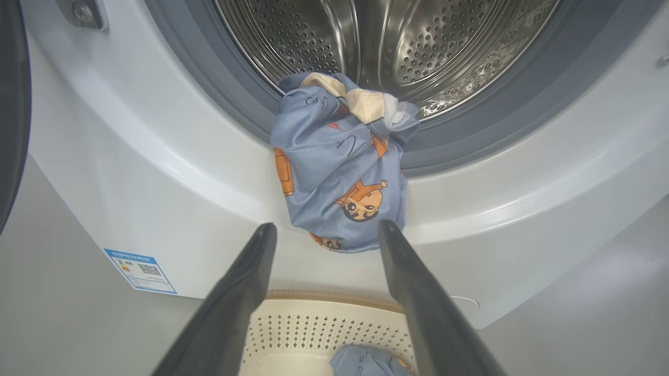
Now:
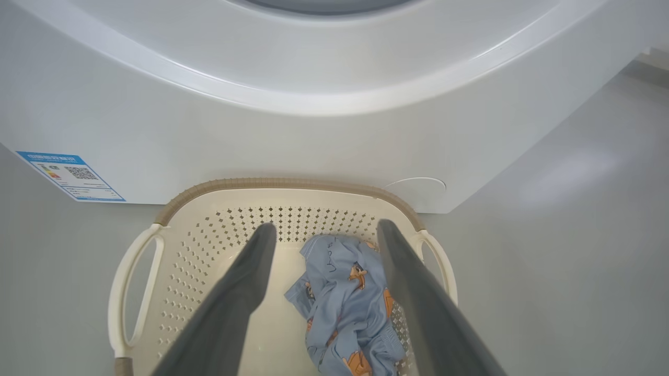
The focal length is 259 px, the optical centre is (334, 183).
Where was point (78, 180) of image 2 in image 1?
[143, 274]
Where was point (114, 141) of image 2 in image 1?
[186, 249]
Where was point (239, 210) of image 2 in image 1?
[279, 316]
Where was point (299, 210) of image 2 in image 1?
[333, 320]
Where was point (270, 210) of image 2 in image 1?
[307, 318]
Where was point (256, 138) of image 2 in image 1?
[303, 255]
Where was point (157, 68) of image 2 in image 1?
[237, 203]
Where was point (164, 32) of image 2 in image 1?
[249, 181]
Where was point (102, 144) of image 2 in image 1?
[176, 250]
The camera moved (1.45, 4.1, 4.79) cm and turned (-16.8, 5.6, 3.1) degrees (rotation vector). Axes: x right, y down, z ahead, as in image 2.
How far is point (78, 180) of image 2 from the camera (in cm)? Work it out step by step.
Match in image 1: (143, 274)
Lens distortion: too large to triangulate
Estimated depth ≈ 29.0 cm
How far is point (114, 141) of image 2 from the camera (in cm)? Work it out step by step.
Match in image 1: (186, 249)
Lens distortion: too large to triangulate
Estimated depth ≈ 24.2 cm
